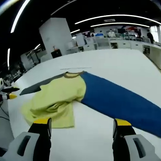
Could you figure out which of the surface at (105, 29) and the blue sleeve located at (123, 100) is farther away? surface at (105, 29)
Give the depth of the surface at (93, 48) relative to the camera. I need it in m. 2.1
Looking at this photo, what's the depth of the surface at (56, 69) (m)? 0.6
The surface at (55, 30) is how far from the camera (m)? 2.4
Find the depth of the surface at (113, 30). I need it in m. 3.8
